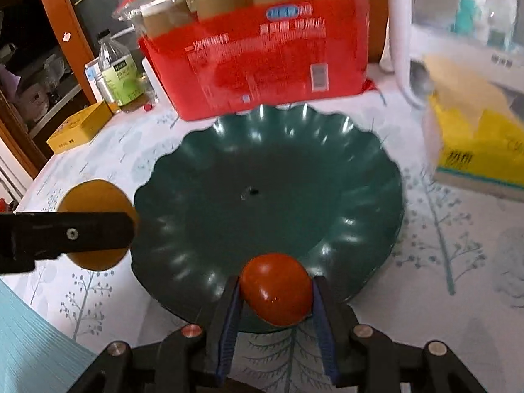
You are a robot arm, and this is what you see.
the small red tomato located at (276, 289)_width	4 centimetres.
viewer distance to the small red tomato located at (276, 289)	10 centimetres.
